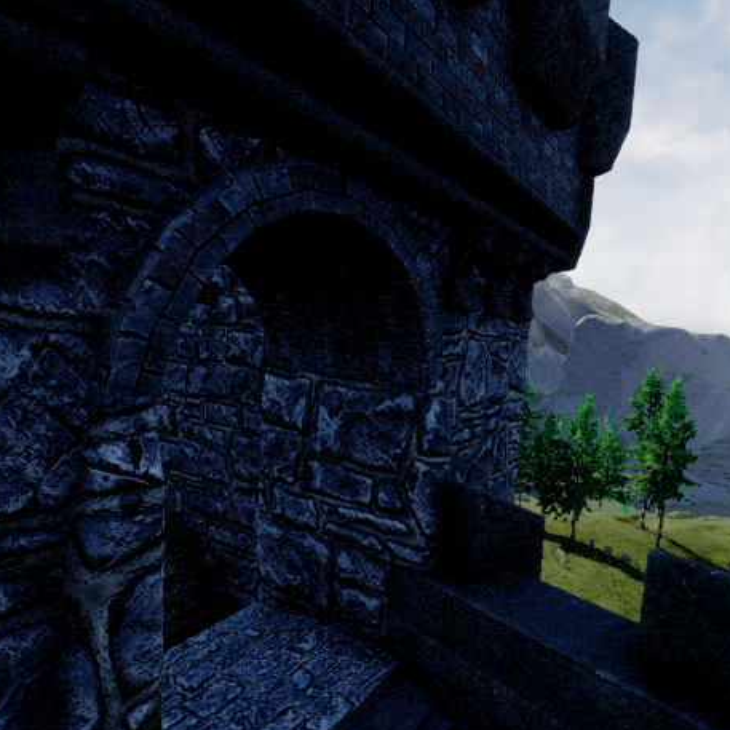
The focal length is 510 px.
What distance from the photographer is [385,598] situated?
17.1ft

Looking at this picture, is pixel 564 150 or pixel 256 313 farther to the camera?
pixel 256 313

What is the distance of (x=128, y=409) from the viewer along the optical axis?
96.4 inches

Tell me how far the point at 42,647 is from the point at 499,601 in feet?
11.6

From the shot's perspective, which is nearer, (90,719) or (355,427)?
(90,719)

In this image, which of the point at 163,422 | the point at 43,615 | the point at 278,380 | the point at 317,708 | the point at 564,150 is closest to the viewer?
the point at 43,615

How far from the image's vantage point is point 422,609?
4834 mm

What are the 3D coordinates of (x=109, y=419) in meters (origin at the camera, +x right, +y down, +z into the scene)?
(-1.15, 0.25, 2.37)

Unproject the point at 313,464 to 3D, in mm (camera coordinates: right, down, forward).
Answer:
(-558, 1118, 5725)

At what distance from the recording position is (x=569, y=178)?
6.69m

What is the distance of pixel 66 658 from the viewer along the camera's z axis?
7.60 ft

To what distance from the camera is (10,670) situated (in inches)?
86.2

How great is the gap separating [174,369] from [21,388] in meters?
7.94

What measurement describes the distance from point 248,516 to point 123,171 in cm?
730

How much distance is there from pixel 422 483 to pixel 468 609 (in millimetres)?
1189

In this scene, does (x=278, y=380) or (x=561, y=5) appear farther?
(x=278, y=380)

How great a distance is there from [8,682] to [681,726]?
149 inches

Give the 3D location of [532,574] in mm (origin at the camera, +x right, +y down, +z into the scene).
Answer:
(1825, 2273, 5376)

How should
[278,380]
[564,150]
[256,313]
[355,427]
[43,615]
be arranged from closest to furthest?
1. [43,615]
2. [355,427]
3. [278,380]
4. [564,150]
5. [256,313]

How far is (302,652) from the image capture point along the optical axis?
5205 mm

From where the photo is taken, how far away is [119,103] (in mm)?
2375

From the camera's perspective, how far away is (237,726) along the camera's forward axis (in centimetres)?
422

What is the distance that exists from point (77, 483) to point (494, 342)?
5034 millimetres
